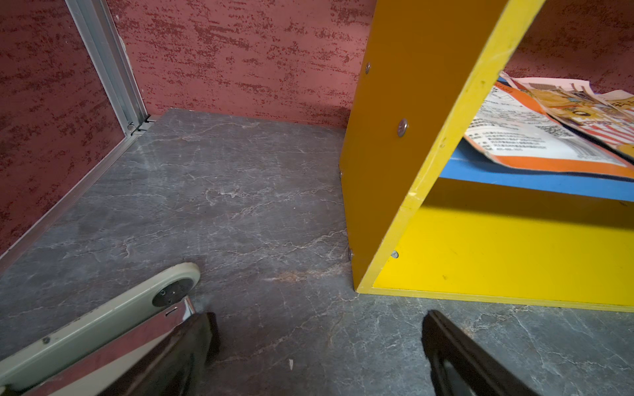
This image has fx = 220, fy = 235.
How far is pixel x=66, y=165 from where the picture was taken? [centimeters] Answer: Estimated at 30.1 cm.
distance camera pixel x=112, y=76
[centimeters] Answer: Looks like 34.4 cm.
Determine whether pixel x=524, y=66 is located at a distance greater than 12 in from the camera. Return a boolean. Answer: True
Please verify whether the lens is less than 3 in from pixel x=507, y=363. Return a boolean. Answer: False
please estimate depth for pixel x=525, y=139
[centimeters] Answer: 12.8 cm from the camera.
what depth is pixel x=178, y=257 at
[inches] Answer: Approximately 8.2 in.
